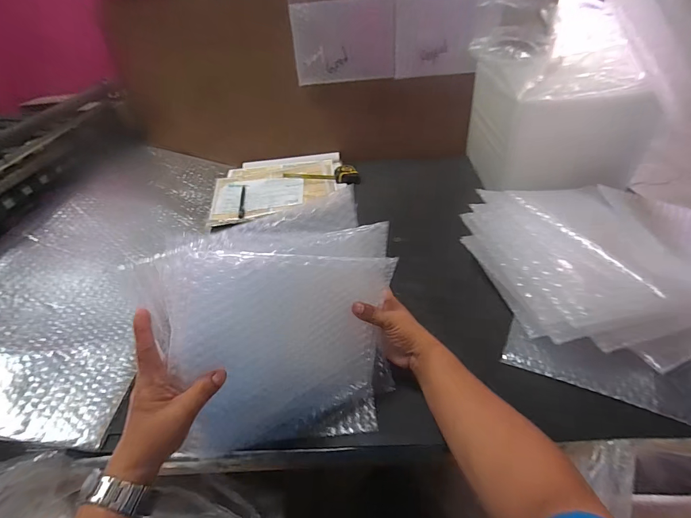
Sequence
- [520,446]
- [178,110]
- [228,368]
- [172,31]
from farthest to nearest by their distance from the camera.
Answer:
[178,110] → [172,31] → [228,368] → [520,446]

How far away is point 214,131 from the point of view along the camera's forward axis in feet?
3.26

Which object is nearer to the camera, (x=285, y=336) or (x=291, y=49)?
(x=285, y=336)

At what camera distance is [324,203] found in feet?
1.32

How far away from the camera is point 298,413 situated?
440 millimetres

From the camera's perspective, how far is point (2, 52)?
3.707 feet

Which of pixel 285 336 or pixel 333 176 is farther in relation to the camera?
pixel 333 176

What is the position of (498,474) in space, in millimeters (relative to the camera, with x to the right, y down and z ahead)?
(135, 190, 316)

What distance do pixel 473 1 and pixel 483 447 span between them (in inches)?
36.02

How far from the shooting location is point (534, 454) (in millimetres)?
318

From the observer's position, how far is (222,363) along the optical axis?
36.5 centimetres

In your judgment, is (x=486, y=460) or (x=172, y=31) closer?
(x=486, y=460)

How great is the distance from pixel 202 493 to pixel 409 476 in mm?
365

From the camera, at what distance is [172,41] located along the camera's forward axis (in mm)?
830

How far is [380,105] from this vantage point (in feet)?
3.14

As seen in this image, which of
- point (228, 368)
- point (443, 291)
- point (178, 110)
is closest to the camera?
point (228, 368)

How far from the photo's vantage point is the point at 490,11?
32.66 inches

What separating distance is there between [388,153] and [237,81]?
0.44 metres

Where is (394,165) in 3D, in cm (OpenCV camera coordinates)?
(13.6, -26.4, 100.4)

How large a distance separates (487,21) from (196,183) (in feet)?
2.69

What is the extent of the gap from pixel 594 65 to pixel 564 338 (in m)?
0.50

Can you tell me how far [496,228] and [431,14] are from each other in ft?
1.99

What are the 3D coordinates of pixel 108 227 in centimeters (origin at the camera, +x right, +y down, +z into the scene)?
(-50.2, -6.6, 75.8)
